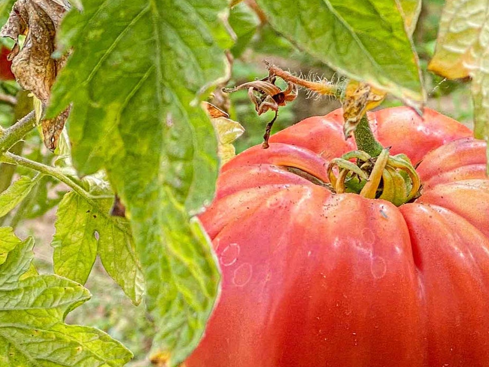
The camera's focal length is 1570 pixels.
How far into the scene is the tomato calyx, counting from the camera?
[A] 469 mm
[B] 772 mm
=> [A]
